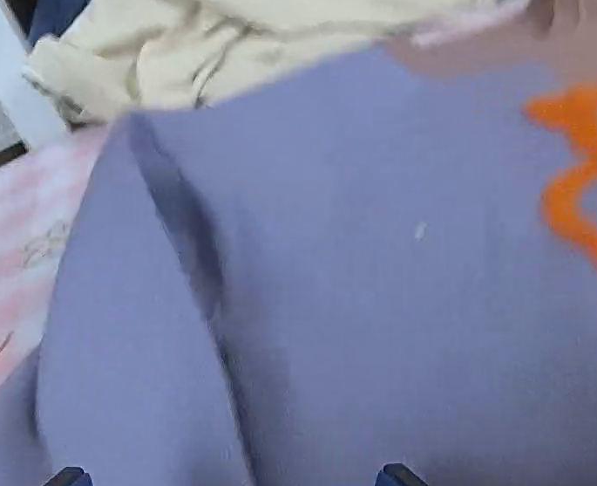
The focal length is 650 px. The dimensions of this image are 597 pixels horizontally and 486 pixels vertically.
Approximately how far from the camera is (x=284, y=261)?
0.861 feet

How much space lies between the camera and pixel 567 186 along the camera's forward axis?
250mm

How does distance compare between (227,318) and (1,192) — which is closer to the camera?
(227,318)

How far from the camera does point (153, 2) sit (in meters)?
0.435

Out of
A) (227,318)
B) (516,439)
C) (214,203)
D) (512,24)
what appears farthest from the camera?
(512,24)

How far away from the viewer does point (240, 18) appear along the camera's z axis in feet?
1.429

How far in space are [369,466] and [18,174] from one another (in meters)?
0.384

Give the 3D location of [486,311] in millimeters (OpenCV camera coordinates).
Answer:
(64, 22, 213)

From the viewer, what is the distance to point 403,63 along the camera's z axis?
36.9cm

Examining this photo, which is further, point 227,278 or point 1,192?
point 1,192

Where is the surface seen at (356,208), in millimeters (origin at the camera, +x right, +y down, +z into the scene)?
(25, -15, 277)

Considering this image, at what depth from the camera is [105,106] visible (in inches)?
17.25

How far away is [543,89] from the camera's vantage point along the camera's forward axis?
1.029ft

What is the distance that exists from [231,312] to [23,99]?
0.323 m

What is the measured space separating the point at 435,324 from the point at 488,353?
2.3 centimetres

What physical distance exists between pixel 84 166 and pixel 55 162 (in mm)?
41

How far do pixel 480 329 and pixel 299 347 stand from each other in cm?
6.3

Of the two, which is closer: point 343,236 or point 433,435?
point 433,435

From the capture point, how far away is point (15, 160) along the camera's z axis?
1.607 ft

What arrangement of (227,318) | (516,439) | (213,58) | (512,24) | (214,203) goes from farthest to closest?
1. (213,58)
2. (512,24)
3. (214,203)
4. (227,318)
5. (516,439)

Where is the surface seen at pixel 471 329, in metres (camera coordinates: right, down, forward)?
(0.057, 0.027, 0.209)

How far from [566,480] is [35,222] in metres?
0.344

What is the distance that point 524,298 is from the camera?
21.1cm
